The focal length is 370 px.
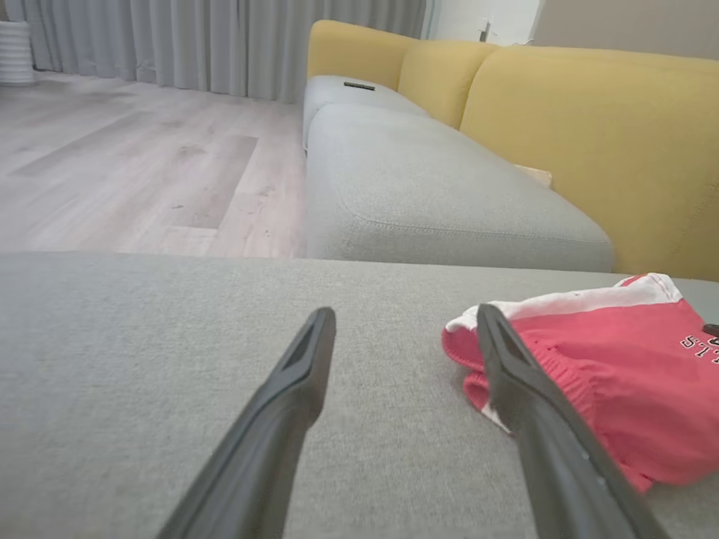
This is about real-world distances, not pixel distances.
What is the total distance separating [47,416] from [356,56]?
2795mm

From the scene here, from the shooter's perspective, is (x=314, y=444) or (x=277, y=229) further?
(x=277, y=229)

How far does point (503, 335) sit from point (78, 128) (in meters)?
2.397

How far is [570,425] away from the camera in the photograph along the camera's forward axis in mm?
61

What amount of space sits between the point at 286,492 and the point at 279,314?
8.37 inches

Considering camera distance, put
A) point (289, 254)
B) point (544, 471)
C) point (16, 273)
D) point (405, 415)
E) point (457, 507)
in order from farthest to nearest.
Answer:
point (289, 254), point (16, 273), point (405, 415), point (457, 507), point (544, 471)

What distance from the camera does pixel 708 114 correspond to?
0.548 metres

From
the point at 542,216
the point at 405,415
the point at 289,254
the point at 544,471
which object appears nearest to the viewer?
the point at 544,471

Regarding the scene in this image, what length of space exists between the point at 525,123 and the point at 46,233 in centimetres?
138.8

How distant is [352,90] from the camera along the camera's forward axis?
1.743 m

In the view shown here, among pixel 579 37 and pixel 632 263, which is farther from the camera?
pixel 579 37

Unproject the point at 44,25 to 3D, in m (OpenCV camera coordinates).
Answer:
(-2.417, -1.881, 3.000)

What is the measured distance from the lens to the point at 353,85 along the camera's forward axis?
1915 millimetres

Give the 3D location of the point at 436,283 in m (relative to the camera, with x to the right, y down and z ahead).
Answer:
(0.074, 0.013, 0.345)

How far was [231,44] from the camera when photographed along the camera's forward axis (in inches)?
126.13

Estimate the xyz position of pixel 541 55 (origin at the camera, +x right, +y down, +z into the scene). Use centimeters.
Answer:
(56.2, -66.8, 108.4)

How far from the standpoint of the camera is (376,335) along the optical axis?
261 millimetres

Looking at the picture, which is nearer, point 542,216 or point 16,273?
point 16,273

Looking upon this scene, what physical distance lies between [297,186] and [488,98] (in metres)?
0.841

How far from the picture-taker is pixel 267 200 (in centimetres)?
144.4

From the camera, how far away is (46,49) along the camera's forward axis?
307.9 cm

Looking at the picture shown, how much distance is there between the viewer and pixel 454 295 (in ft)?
1.063

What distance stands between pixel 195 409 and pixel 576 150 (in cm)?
96.6
